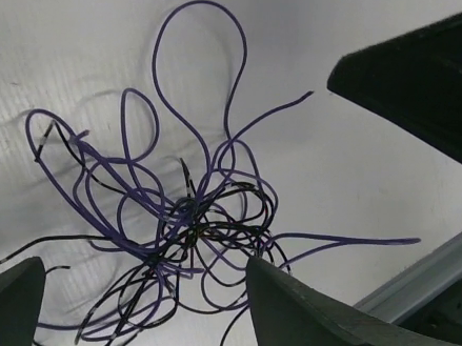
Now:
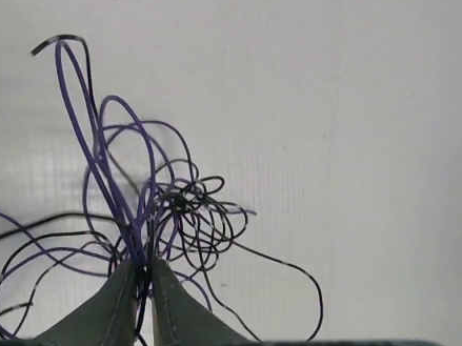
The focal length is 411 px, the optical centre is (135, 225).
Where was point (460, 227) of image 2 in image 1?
[295, 142]
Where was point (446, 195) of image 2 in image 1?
[261, 104]
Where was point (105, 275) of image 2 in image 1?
on the gripper
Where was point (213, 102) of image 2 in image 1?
out of view
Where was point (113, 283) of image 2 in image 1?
on the gripper
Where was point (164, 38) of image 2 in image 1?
out of view
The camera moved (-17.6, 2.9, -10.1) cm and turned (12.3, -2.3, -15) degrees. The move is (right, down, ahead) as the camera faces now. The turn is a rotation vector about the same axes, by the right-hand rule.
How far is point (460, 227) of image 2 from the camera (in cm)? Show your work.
Same point in image 1: (295, 142)
Lens distortion: too large to triangulate
Depth ≈ 35.0 cm
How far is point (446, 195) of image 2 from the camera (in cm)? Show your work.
Same point in image 1: (261, 104)
Lens distortion: too large to triangulate
Depth ≈ 34.0 cm
